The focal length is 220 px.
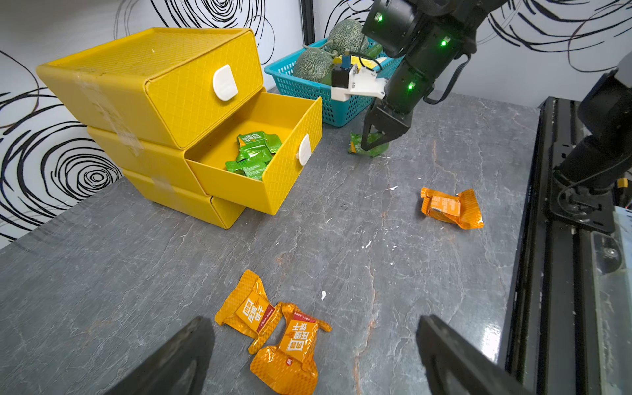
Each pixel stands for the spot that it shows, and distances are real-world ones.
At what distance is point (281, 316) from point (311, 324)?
0.146ft

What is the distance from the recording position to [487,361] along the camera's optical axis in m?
0.066

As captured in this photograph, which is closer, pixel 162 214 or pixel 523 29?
pixel 162 214

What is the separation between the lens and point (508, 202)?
0.360 metres

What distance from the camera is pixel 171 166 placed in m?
0.293

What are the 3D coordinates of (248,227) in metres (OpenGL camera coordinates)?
(-0.110, -0.045, -0.373)

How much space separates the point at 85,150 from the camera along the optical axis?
45.6 cm

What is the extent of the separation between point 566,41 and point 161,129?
0.808 m

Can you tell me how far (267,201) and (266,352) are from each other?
0.156 m

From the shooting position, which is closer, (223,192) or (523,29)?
(223,192)

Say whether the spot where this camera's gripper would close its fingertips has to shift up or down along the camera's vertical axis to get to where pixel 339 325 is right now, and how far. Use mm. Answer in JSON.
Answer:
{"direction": "down", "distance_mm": 92}

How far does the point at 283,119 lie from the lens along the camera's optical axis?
398 mm

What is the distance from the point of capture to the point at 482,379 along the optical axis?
0.061 m

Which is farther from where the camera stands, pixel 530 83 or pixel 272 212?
pixel 530 83

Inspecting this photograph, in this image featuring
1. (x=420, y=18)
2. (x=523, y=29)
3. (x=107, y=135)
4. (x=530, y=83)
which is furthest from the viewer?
(x=530, y=83)

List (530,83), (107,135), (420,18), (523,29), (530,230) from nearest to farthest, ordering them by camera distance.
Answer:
(420,18) → (107,135) → (530,230) → (523,29) → (530,83)

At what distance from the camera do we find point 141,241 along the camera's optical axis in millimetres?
375

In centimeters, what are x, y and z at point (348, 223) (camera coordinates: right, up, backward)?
(5.6, -3.6, -36.2)

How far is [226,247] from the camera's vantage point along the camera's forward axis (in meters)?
0.352

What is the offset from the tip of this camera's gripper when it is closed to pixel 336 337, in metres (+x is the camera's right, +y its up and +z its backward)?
(0.027, -0.101, -0.164)

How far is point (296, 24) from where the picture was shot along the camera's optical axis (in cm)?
77.4

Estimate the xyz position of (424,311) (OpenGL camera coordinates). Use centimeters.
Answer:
(13.4, -12.8, -26.9)

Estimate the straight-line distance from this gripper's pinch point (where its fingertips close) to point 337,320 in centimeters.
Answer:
19.9

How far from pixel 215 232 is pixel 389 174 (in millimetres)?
331

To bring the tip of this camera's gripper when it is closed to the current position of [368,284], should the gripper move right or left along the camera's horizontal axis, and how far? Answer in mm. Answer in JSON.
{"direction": "right", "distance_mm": 73}

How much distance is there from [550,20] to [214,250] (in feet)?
2.685

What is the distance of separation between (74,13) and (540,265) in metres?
0.829
